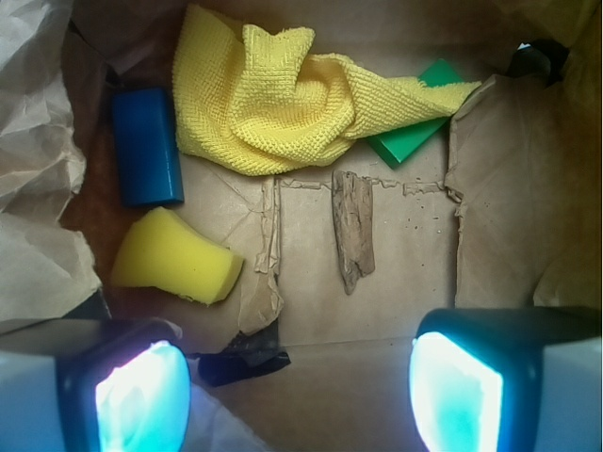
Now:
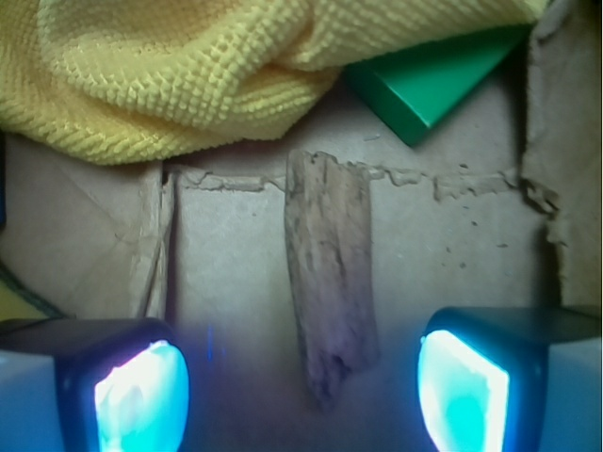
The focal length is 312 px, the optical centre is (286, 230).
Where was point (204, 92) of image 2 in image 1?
[310, 151]
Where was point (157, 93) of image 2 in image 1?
[291, 150]
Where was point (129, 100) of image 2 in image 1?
[276, 151]
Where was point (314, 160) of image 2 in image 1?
[348, 176]
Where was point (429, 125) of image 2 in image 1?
[400, 161]
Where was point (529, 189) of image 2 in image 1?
[449, 191]
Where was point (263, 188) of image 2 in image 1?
[320, 188]
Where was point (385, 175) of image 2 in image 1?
[379, 182]
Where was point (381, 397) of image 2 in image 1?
[375, 288]
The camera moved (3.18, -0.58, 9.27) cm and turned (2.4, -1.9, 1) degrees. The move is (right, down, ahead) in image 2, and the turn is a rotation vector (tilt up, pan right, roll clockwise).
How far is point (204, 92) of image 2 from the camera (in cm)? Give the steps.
Match in image 1: (310, 151)
Lens distortion: small
With the camera's turn undone = (310, 151) rotated by (-2.4, 1.9, -1) degrees = (319, 164)
Disparity in x = 319 - 204 = 115 px
Pixels from centre = 319 - 286 = 33 px
Depth = (focal length * move right - pixels from centre * move ahead) / disparity = (312 * 3.18 - 33 * 9.27) / 115 = (992.16 - 305.91) / 115 = 686.25 / 115 = 6.0 cm
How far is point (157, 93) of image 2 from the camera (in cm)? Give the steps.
Match in image 1: (291, 150)
Lens distortion: small
With the camera's turn undone = (291, 150) rotated by (-2.4, 1.9, -1) degrees = (300, 164)
Disparity in x = 300 - 157 = 143 px
Pixels from centre = 300 - 286 = 14 px
Depth = (focal length * move right - pixels from centre * move ahead) / disparity = (312 * 3.18 - 14 * 9.27) / 143 = (992.16 - 129.78) / 143 = 862.38 / 143 = 6.0 cm
